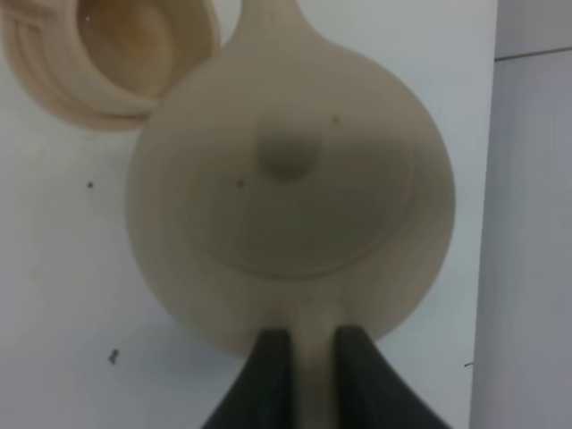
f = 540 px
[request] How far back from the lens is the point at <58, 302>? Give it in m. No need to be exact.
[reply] approx. 0.22 metres
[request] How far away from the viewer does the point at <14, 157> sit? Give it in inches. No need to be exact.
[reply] approx. 8 inches
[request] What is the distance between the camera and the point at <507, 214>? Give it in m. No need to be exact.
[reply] approx. 0.42 metres
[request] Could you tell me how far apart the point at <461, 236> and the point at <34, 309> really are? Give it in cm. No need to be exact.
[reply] approx. 29 centimetres
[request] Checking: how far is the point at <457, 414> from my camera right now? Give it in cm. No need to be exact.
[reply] approx. 41 centimetres
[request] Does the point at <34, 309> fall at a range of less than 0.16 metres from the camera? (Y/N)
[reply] N
